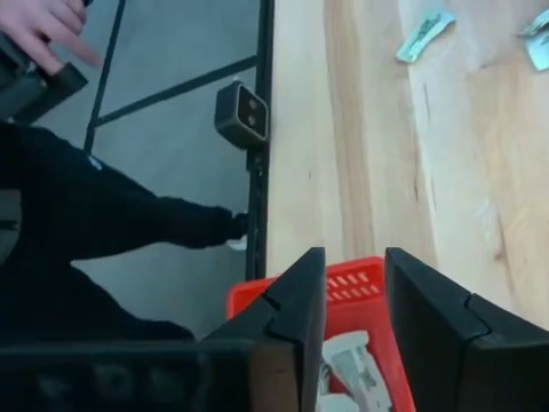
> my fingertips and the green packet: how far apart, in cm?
approx. 29.8 cm
